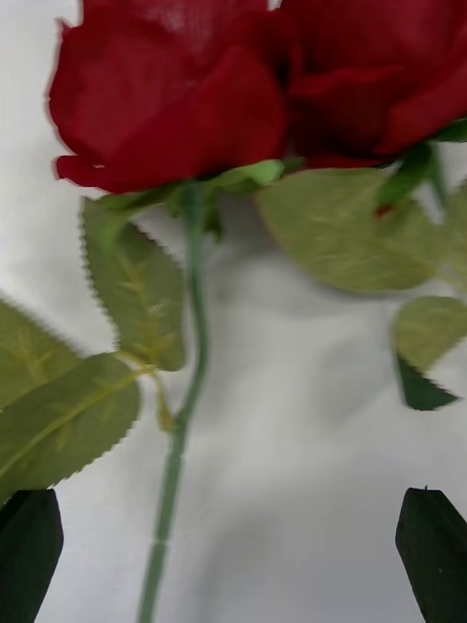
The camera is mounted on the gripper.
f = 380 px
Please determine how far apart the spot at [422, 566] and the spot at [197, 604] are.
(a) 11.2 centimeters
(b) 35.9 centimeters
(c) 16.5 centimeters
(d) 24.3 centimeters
a
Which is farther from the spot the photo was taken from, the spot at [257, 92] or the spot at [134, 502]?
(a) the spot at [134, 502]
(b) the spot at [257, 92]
a
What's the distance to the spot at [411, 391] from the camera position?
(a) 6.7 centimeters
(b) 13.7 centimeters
b
